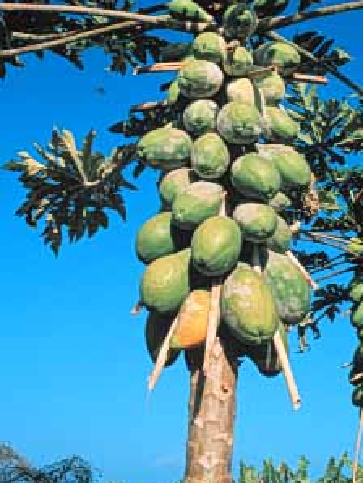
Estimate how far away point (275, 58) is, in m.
4.285
